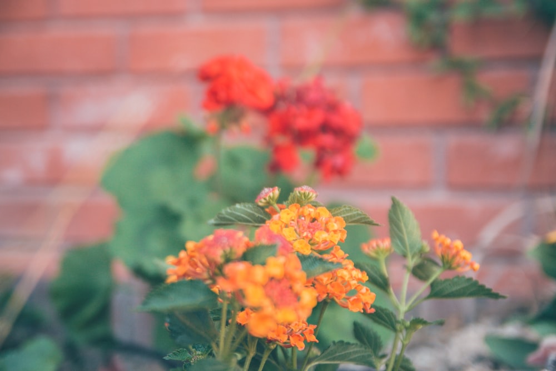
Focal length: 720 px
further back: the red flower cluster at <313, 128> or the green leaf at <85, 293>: The green leaf
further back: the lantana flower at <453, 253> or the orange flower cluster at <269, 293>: The lantana flower
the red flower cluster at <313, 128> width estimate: 0.08 m
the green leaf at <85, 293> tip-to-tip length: 0.09 m
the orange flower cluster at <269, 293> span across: 0.05 m
